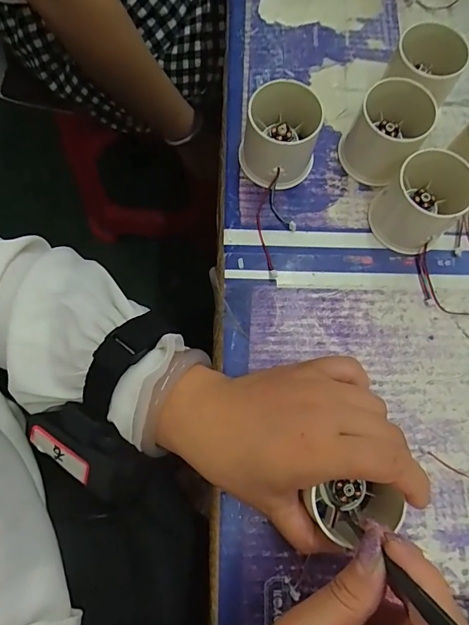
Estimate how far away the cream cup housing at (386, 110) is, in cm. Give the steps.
Edge pixels: (419, 83), (352, 178)
Physical span ~ 8.5 cm
Span in pixels = sqrt((419 - 352)**2 + (178 - 83)**2) = 116 px
Focal length ~ 410 px
Depth = focal length * physical span / span in pixels = 410 * 8.5 / 116 = 30.0 cm
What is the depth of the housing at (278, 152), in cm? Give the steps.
Edge pixels: (281, 79), (281, 190)
Physical span ~ 7.9 cm
Span in pixels = 190 - 79 = 111 px
Depth = focal length * physical span / span in pixels = 410 * 7.9 / 111 = 29.2 cm
